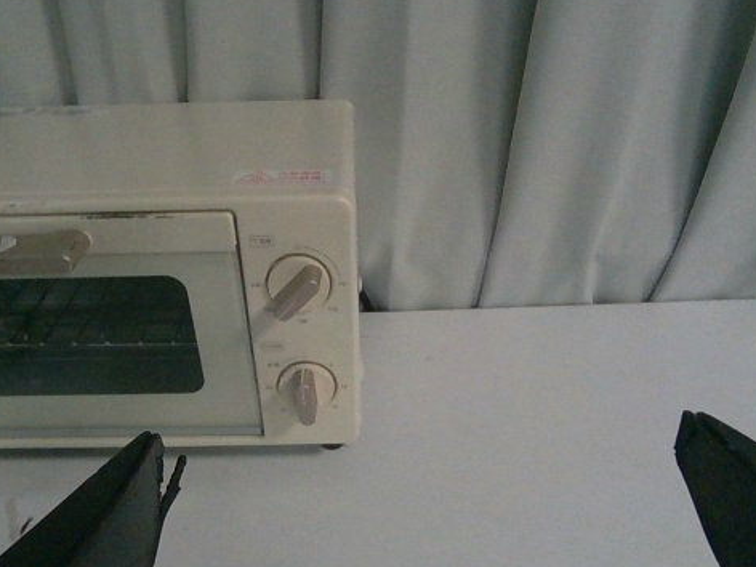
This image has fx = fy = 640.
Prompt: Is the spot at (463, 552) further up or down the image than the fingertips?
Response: Down

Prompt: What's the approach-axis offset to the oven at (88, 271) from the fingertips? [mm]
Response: 237 mm

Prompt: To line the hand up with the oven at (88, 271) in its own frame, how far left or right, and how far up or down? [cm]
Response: Left: 15.1 cm / down: 9.7 cm

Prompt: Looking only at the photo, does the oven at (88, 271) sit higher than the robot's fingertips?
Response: Yes

